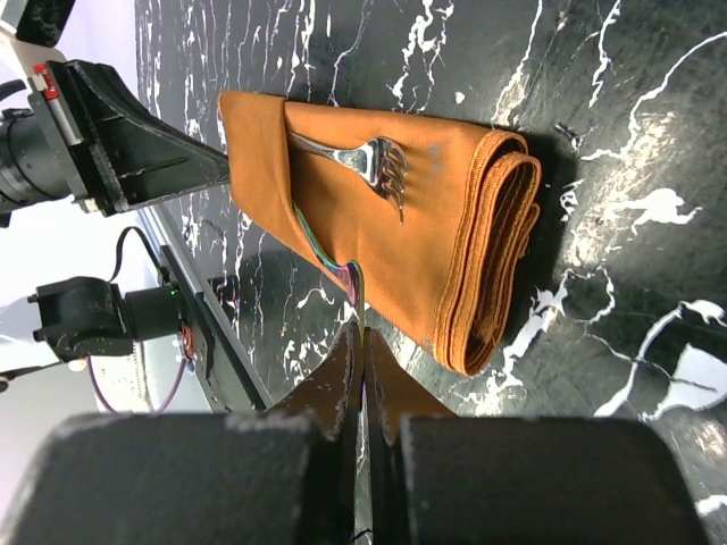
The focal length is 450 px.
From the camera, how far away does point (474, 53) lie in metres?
0.161

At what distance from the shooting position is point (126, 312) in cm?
50.9

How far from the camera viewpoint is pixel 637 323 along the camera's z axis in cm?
13.0

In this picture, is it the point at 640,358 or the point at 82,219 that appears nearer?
the point at 640,358

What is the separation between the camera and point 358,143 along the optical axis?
0.671 ft

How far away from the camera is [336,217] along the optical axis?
0.232 metres

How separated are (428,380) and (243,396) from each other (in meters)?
0.385

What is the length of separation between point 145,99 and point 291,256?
1.371ft

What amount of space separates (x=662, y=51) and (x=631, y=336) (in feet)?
0.258

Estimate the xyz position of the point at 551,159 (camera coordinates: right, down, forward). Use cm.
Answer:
(6.0, -3.8, 14.4)

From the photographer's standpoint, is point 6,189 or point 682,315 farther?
point 6,189

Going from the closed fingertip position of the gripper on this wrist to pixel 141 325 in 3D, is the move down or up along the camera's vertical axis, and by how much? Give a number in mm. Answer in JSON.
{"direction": "down", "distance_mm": 37}

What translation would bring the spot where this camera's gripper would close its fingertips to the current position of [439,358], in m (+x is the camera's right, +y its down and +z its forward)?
(0.028, 0.011, 0.018)

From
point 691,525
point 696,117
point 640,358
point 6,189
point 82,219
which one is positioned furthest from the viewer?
point 82,219

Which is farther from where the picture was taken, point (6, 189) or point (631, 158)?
point (6, 189)

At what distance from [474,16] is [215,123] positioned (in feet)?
0.941

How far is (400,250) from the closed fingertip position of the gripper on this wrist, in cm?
5.3

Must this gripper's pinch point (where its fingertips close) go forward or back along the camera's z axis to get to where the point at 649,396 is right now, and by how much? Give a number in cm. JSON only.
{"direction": "back", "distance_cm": 1.8}

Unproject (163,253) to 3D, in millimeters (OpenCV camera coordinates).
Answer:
(-278, -32, 600)

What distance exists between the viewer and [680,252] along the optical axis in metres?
0.118

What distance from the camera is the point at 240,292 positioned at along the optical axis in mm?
406

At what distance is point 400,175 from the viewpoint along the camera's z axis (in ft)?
0.603

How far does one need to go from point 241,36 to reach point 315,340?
22.2 centimetres

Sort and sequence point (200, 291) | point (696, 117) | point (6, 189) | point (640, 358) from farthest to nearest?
point (200, 291)
point (6, 189)
point (640, 358)
point (696, 117)

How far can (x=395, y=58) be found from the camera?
0.193m

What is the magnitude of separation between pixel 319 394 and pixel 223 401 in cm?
45.2

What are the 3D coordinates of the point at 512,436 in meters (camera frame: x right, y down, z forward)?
(0.011, 0.012, 0.032)
